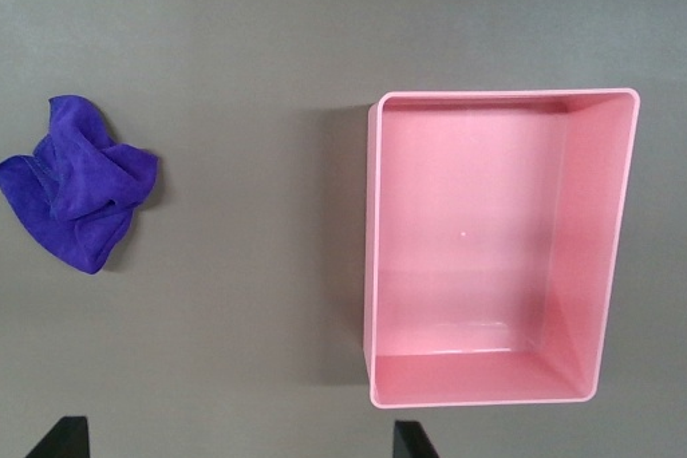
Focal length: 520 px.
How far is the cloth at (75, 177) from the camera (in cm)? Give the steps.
True size ≈ 14.3 cm
Opposite edges: (30, 233), (110, 136)
Size in pixels = sqrt((110 - 30)^2 + (233 - 136)^2) = 126 px
Depth = focal length * true size / size in pixels = 520 * 14.3 / 126 = 59.0 cm
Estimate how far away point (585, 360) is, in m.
0.556
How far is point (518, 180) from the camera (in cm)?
58.7
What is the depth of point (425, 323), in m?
0.630
